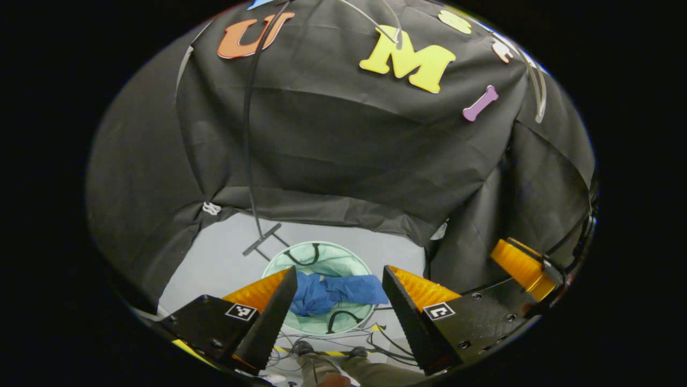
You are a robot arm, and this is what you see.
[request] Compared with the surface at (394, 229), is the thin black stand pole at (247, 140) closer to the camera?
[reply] yes
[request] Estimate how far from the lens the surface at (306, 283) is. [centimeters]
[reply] 53.7 centimeters
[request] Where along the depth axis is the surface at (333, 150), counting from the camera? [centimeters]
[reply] 70.9 centimeters
